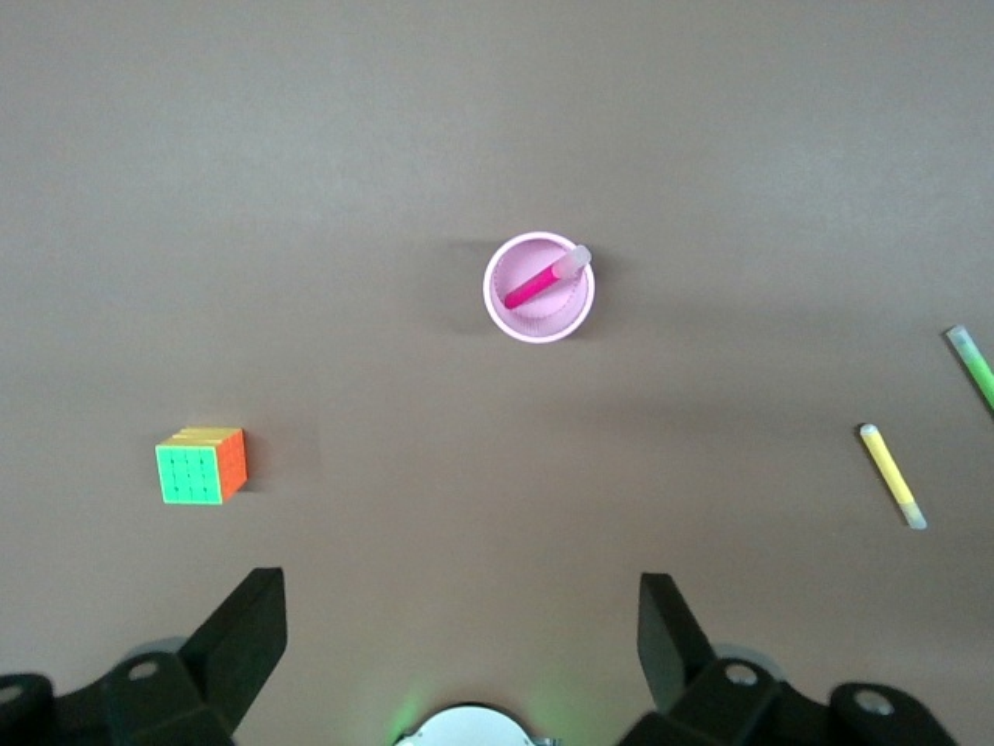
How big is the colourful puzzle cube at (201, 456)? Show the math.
Physical span ≈ 7.8 cm
Edges: (201, 428), (201, 504)
Span in pixels = 504 - 428 = 76 px
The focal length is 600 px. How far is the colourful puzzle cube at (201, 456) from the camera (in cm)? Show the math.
Depth = focal length × physical span / span in pixels = 600 × 7.8 / 76 = 61.6 cm
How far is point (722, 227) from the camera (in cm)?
56.9
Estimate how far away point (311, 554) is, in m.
0.67
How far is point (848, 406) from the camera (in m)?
0.61
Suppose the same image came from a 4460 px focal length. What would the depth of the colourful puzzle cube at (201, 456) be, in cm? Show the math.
Depth = focal length × physical span / span in pixels = 4460 × 7.8 / 76 = 457.7 cm
